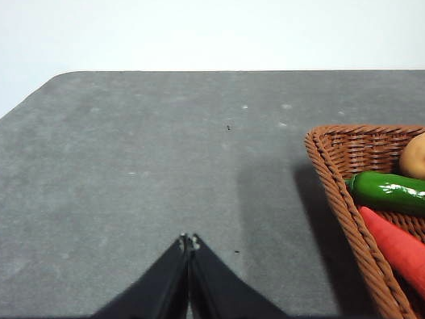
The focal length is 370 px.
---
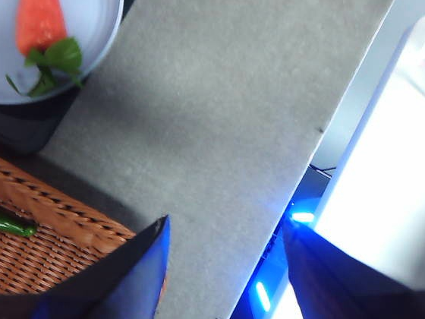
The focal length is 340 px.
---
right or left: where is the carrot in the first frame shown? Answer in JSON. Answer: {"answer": "right"}
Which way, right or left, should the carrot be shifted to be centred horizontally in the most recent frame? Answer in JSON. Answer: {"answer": "right"}
